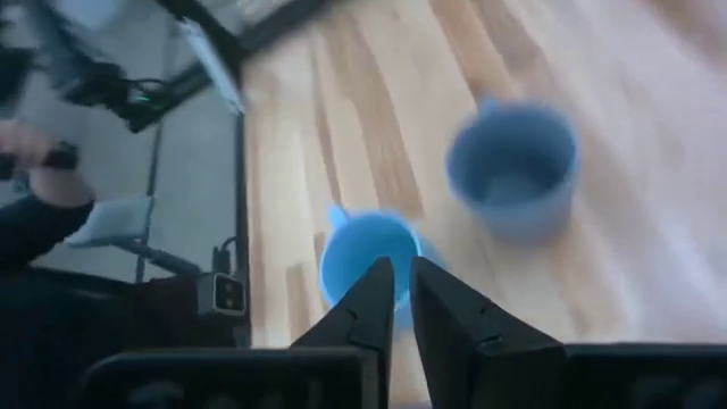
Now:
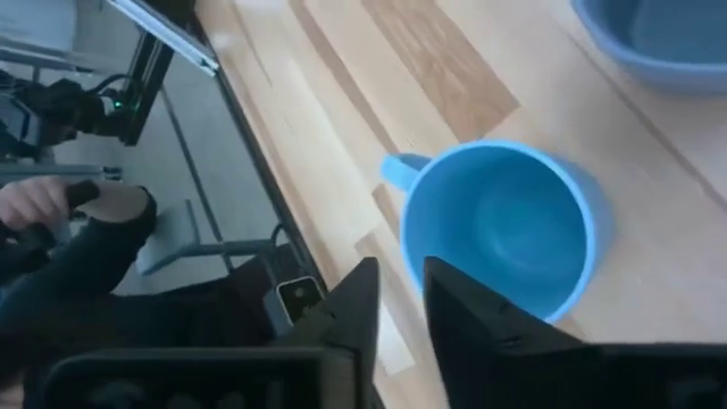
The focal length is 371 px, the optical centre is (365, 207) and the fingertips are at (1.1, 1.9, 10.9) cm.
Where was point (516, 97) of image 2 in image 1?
[423, 206]
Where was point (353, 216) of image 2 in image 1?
[294, 247]
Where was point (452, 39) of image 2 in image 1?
[401, 158]
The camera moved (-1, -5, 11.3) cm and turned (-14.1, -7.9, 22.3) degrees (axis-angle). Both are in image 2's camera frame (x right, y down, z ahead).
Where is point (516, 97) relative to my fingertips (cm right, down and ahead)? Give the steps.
In image 1: (423, 206)
Lens distortion: small
With the camera's turn undone = (423, 206) rotated by (14.1, 7.9, -22.3) degrees = (456, 79)
Disparity in x = 456 - 516 = -60 px
Pixels from centre = 456 - 365 = 91 px
Depth = (focal length * move right - pixels from centre * move ahead) / disparity = (371 * (-1) - 91 * 11.3) / (-60) = (-371 - 1028.3) / (-60) = -1399.3 / (-60) = 23.3 cm
Right of the camera = (x - centre x) * depth / focal length = (516 - 365) * 23.3 / 371 = 9.5 cm
Down from the camera = (y - centre y) * depth / focal length = (97 - 207) * 23.3 / 371 = -6.9 cm
From the fingertips = (right, down, depth) - fingertips = (9.5, -6.9, 23.3) - (1.1, 1.9, 10.9) = (8.4, -8.8, 12.4) cm
If I closed now, would that point be between the fingertips? no
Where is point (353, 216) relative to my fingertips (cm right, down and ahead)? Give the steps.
In image 1: (294, 247)
Lens distortion: small
With the camera's turn undone = (294, 247) rotated by (14.1, 7.9, -22.3) degrees = (348, 171)
Disparity in y = 171 - 216 = -45 px
Pixels from centre = 171 - 207 = -36 px
Depth = (focal length * move down - pixels from centre * move ahead) / disparity = (371 * (-5) - (-36) * 11.3) / (-45) = (-1855 - (-406.8)) / (-45) = -1448.2 / (-45) = 32.2 cm
Right of the camera = (x - centre x) * depth / focal length = (353 - 365) * 32.2 / 371 = -1.0 cm
Down from the camera = (y - centre y) * depth / focal length = (216 - 207) * 32.2 / 371 = 0.8 cm
From the fingertips = (right, down, depth) - fingertips = (-1.0, 0.8, 32.2) - (1.1, 1.9, 10.9) = (-2.1, -1.1, 21.3) cm
If I closed now, would that point be between the fingertips? no
